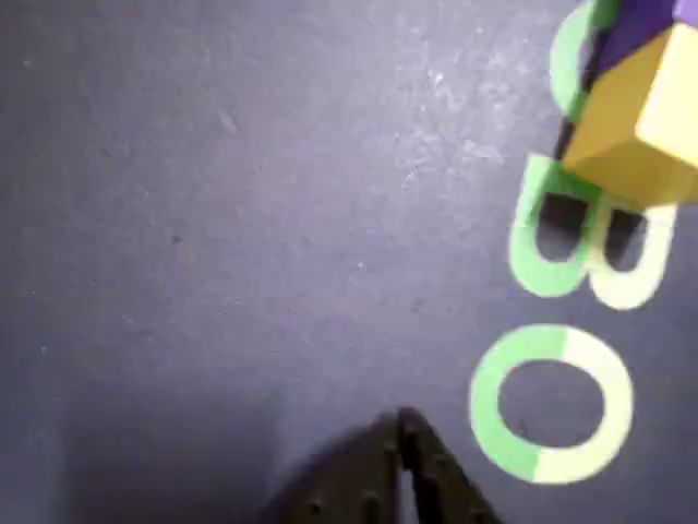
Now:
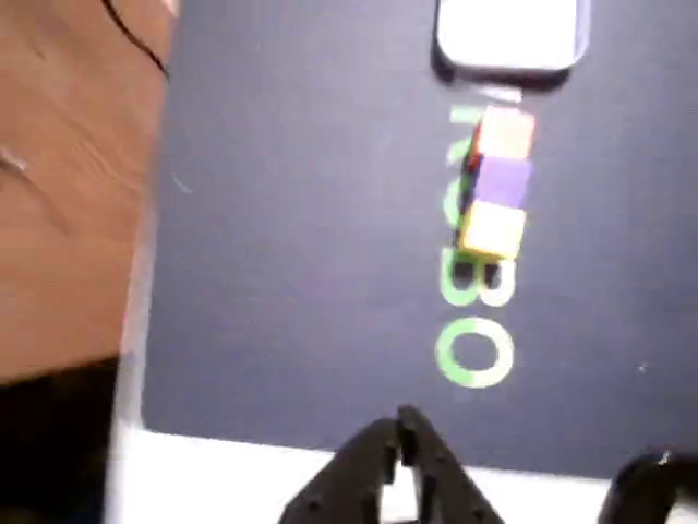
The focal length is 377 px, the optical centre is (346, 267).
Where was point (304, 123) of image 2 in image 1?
out of view
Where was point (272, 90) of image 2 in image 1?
out of view
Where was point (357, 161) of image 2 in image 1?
out of view
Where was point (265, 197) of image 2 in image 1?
out of view
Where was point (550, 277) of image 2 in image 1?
out of view
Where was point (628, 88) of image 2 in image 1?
out of view
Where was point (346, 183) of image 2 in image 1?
out of view
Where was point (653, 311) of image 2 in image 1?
out of view
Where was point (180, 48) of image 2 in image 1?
out of view
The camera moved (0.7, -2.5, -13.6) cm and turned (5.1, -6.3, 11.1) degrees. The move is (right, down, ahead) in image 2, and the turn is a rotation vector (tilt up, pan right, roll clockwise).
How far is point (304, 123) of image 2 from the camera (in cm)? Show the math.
In image 1: out of view, so can't triangulate
Depth by eye ≈ 25.4 cm
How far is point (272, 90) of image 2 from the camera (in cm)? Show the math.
In image 1: out of view, so can't triangulate
Depth by eye ≈ 25.6 cm
